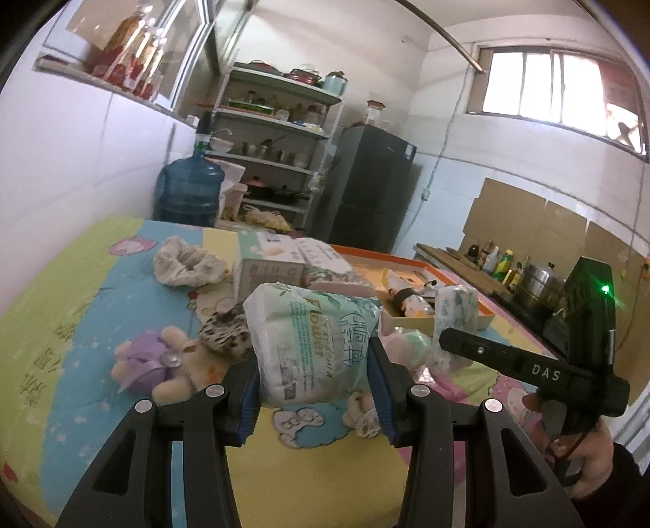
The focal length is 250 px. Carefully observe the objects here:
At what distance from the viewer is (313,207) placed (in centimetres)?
232.3

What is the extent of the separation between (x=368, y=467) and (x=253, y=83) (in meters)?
2.44

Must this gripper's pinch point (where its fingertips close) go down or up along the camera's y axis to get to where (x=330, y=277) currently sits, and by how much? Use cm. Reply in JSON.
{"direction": "up", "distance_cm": 3.6}

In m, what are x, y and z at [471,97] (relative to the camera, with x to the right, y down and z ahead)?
(1.370, -1.640, 1.513)

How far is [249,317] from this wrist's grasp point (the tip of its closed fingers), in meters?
0.04

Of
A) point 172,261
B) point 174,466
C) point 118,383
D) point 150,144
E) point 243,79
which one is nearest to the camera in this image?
point 174,466

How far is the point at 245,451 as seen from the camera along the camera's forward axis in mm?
127

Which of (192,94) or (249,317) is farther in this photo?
(192,94)

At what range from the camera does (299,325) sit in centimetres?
9.9

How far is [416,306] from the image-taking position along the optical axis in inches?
12.95

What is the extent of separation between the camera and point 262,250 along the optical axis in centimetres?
25.2

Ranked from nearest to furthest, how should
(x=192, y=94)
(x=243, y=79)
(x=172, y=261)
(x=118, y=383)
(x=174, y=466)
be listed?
(x=174, y=466) < (x=118, y=383) < (x=172, y=261) < (x=192, y=94) < (x=243, y=79)

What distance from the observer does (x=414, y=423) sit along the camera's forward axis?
0.06 metres

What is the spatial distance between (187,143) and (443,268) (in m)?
1.52

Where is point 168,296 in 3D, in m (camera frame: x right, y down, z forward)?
(-0.165, 0.019, 0.237)

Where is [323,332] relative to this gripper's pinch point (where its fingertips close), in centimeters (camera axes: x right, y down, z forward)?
(0.1, -1.2, -2.9)

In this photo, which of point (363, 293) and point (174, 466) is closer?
point (174, 466)

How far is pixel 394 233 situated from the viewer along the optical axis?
91.59 inches

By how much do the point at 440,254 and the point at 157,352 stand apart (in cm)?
146.2

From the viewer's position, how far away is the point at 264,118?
163.5 centimetres

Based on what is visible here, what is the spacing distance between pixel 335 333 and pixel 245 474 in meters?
0.11

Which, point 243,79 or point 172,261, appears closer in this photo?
point 172,261

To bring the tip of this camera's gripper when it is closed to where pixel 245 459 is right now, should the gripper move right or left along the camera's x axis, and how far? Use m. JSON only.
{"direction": "left", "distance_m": 0.046}

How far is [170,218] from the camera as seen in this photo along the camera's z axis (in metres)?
0.87

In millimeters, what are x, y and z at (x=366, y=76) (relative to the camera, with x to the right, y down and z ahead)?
(466, -2070, 1917)

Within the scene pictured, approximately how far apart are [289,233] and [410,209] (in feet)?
4.35

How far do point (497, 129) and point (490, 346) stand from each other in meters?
2.10
